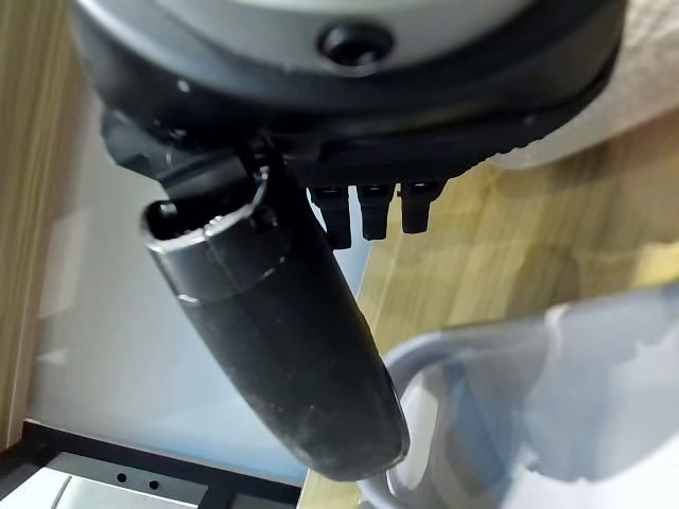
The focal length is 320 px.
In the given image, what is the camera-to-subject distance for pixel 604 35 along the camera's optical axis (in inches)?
1.87

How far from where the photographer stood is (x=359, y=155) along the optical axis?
0.063 metres

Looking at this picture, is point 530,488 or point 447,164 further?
point 530,488

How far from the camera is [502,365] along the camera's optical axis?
15.1 centimetres

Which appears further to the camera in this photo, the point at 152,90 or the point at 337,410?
the point at 337,410

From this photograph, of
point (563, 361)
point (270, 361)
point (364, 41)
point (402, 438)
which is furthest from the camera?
point (563, 361)

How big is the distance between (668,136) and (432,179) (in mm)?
111

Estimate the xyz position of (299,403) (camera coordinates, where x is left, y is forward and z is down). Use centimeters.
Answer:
(0.9, 7.6, 3.3)

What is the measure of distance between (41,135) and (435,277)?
35.4 cm

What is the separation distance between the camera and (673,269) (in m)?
0.112

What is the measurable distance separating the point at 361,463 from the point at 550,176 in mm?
158

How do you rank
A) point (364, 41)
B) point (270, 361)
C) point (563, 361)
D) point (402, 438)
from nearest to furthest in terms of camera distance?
point (364, 41)
point (270, 361)
point (402, 438)
point (563, 361)

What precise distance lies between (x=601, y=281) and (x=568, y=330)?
2.8cm

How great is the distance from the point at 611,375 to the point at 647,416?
0.049ft

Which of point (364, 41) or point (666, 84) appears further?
point (666, 84)

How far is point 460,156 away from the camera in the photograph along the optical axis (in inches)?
2.54

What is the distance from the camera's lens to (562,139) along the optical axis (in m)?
0.149

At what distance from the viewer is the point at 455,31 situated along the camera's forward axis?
0.136 ft

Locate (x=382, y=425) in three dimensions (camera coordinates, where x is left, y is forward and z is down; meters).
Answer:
(-0.012, 0.089, 0.045)

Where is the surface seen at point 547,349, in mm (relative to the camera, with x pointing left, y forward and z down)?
(-87, 133, 36)

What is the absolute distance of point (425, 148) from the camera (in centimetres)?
6.0

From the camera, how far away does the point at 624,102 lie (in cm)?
12.6

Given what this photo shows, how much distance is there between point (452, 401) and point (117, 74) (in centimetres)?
18.9
